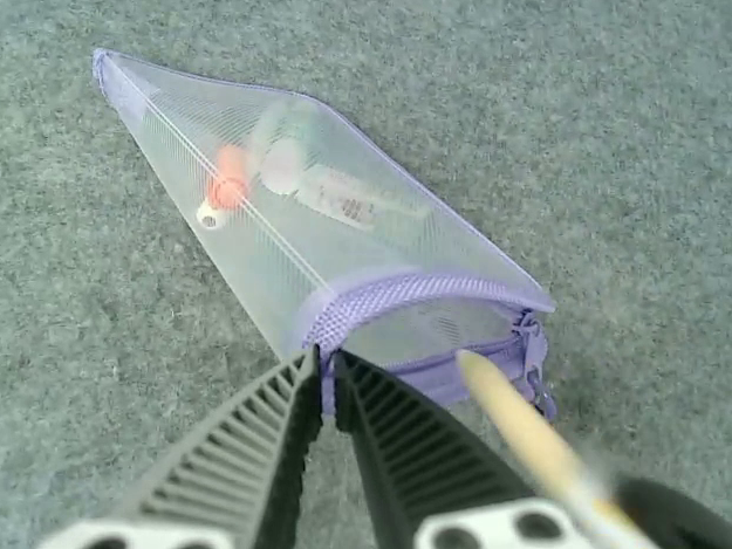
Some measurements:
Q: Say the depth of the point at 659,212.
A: The point at 659,212 lies at roughly 38.1 centimeters from the camera.
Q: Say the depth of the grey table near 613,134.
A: The grey table near 613,134 lies at roughly 38.1 centimeters from the camera.
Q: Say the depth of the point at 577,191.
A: The point at 577,191 lies at roughly 36.5 centimeters from the camera.
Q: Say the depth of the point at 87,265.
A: The point at 87,265 lies at roughly 27.4 centimeters from the camera.
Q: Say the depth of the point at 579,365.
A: The point at 579,365 lies at roughly 34.3 centimeters from the camera.
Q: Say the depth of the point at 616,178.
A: The point at 616,178 lies at roughly 37.6 centimeters from the camera.
